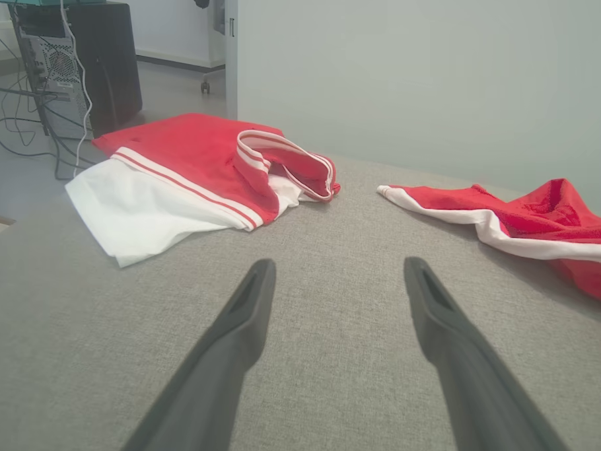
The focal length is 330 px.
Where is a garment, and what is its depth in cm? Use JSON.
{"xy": [203, 172], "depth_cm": 32.3}
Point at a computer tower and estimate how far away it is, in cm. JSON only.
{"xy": [100, 20], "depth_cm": 111.0}
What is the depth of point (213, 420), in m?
0.06
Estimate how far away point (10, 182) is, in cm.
101.5
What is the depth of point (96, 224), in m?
0.27
